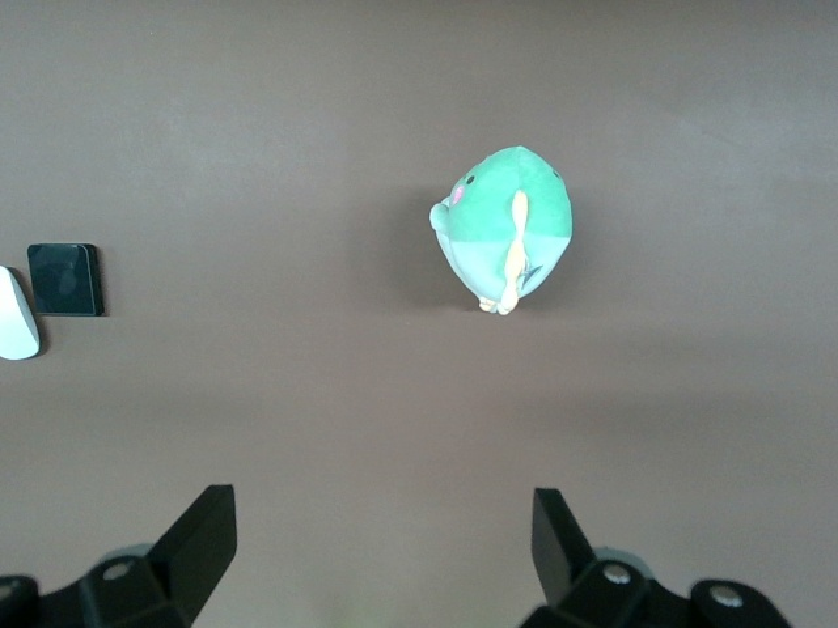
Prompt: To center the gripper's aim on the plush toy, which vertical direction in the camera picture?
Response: Up.

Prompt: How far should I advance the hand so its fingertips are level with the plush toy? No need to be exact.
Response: 242 mm.

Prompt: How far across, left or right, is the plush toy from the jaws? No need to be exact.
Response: 75 mm right.

